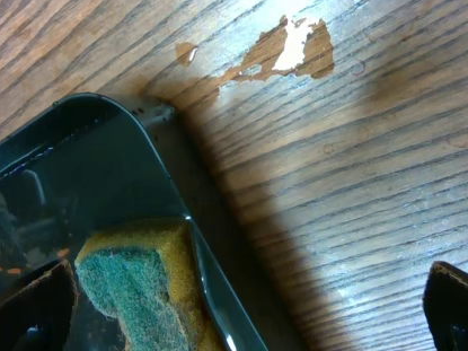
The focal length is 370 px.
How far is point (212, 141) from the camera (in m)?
0.17
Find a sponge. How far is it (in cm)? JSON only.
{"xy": [134, 265], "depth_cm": 15.8}
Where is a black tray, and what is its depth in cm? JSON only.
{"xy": [97, 168], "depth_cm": 18.2}
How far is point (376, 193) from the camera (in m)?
0.16
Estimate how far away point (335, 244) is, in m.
0.17
